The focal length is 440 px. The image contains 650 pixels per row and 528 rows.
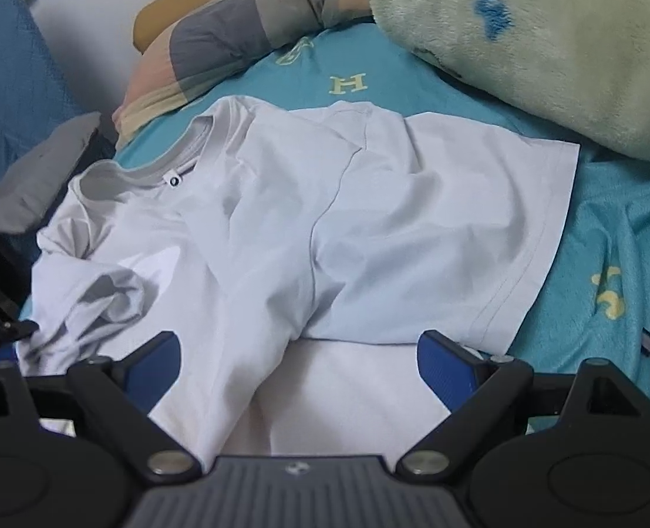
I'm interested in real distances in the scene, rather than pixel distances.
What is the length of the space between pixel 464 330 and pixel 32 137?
1.24 meters

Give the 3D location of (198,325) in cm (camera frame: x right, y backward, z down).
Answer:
(-7.7, -25.8, 3.8)

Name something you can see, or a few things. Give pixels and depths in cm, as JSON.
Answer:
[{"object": "pale green fleece blanket", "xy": [586, 34], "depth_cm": 17.8}, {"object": "white T-shirt", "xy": [269, 222], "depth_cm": 28.6}]

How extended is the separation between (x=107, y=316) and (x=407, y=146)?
24.7 cm

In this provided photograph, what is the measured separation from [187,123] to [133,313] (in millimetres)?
368

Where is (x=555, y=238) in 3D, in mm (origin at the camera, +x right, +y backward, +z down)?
(127, -216, -12)

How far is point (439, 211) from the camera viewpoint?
0.24 metres

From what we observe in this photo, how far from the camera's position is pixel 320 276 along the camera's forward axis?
8.97 inches

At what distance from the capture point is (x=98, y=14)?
0.93m

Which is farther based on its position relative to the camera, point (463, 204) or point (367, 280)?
point (463, 204)

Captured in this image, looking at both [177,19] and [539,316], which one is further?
[177,19]

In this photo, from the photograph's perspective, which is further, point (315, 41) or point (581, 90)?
point (315, 41)

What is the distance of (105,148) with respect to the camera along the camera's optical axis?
963 millimetres

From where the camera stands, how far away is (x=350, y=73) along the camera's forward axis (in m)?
0.46

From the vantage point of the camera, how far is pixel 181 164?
1.457 feet

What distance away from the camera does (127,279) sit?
301 millimetres

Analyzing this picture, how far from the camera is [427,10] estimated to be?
28.9 centimetres

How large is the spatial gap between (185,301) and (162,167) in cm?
23.3
